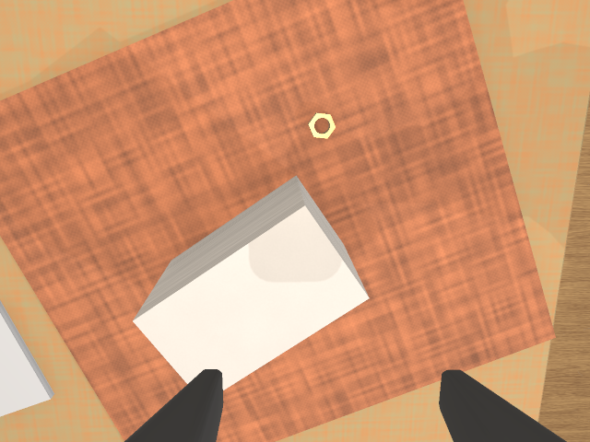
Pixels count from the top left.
Going 8.9 centimeters along the direction the fingers point: short of the nut at 327,131 still?

yes

aligned with the nut at 327,131 within 3 centimeters?

no

How much should the claw move across and up or down to aim at the spot at pixel 249,202?

The move is 3.5 centimeters to the left and 1.5 centimeters up.

Relative to the TCP, is the block at 252,288 off to the right?

no

Estimate the gripper-frame move that brings the fingertips to the spot at pixel 76,174.

Shift 13.0 centimeters to the left, 3.1 centimeters up and 15.1 centimeters forward.

Along the gripper's forward direction, how far do the fingertips have left to the block at 252,288?

About 7.9 centimeters along the axis.

